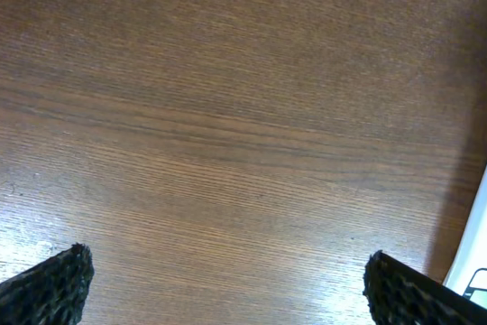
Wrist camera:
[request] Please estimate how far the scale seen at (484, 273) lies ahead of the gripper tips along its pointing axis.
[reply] approximately 0.085 m
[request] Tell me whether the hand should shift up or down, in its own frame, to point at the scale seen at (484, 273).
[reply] down
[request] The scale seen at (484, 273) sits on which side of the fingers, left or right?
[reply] right
